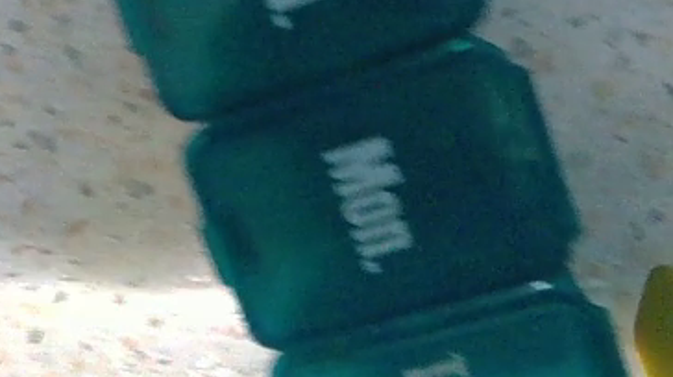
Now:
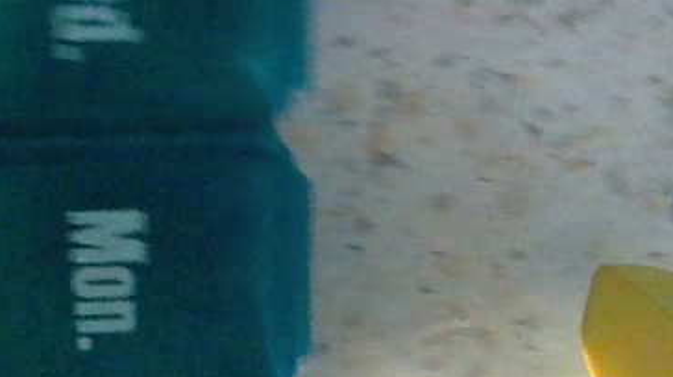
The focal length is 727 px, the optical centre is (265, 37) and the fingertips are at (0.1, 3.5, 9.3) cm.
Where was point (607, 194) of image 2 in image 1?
out of view
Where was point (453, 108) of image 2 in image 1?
[588, 66]
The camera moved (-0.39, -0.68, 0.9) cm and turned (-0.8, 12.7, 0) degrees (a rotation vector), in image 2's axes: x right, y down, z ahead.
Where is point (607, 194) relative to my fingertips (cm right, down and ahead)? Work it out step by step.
Same point in image 1: out of view, so can't triangulate
Depth by eye ≈ 9.8 cm
Right of the camera = (x - centre x) · depth / focal length = (607 - 265) · 9.8 / 727 = 4.6 cm
Down from the camera = (y - centre y) · depth / focal length = (194 - 37) · 9.8 / 727 = 2.1 cm
Offset = (right, down, depth) - fingertips = (4.6, 2.1, 9.8) - (0.1, 3.5, 9.3) = (4.5, -1.4, 0.5) cm
Would closing now pinch that exact spot? maybe
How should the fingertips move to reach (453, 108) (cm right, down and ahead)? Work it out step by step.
Same point in image 1: (588, 66)
Lens distortion: small
With the camera's turn undone = (588, 66) rotated by (0.8, -12.7, 0) degrees = (410, 54)
Shift in y = 54 - 108 = -54 px
Pixels from centre = 54 - 37 = 17 px
Depth = (focal length · move down - pixels from centre · move ahead) / shift = (727 · (-0.68) - 17 · 0.9) / (-54) = (-494.36 - 15.3) / (-54) = -509.66 / (-54) = 9.4 cm
Right of the camera = (x - centre x) · depth / focal length = (453 - 265) · 9.4 / 727 = 2.4 cm
Down from the camera = (y - centre y) · depth / focal length = (108 - 37) · 9.4 / 727 = 0.9 cm
Offset = (right, down, depth) - fingertips = (2.4, 0.9, 9.4) - (0.1, 3.5, 9.3) = (2.3, -2.6, 0.1) cm
Would closing now pinch that exact spot? no
